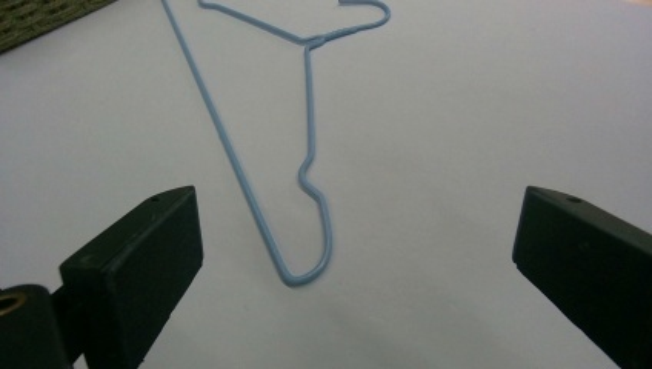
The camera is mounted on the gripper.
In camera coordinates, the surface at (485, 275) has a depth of 17.9 cm.
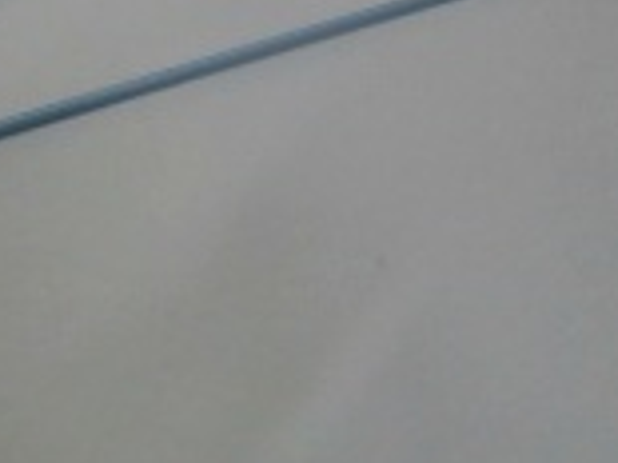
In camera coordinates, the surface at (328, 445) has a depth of 21.9 cm.
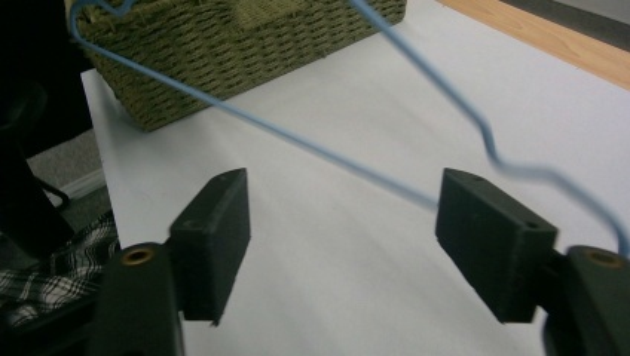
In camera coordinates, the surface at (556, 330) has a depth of 6.8 cm.
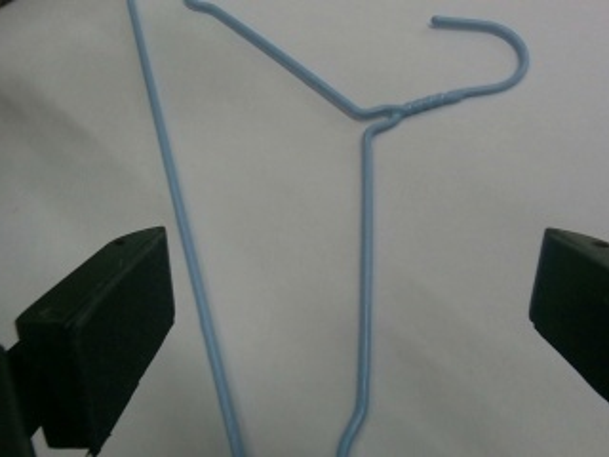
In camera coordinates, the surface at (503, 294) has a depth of 17.0 cm.
